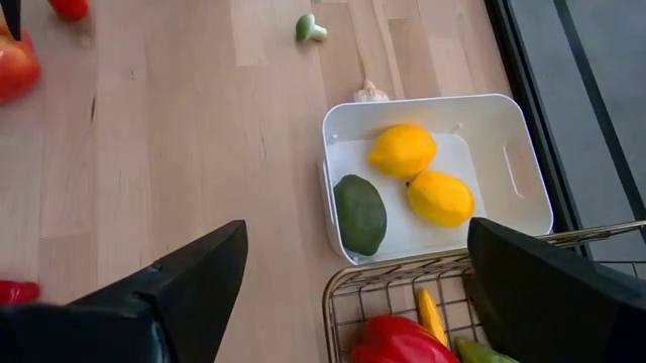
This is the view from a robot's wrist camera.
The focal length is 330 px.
> You're looking through the wrist camera. How would you move to aim straight at the shiny red pepper located at column 18, row 292? A rough figure will do.
26 cm to the left, 12 cm down
> Along the approach axis only, how far from the fingertips to the shiny red pepper located at column 18, row 292? A rough figure will do.
12 cm
